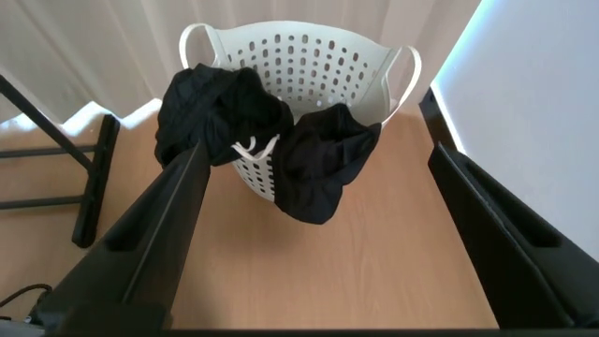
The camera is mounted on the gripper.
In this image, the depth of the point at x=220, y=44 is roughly 67.4 cm.
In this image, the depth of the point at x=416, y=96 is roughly 99.2 cm.
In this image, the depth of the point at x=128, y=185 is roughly 85.2 cm.
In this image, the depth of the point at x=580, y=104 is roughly 53.9 cm.
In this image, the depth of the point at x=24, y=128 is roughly 93.1 cm.
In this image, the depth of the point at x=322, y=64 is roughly 81.6 cm.
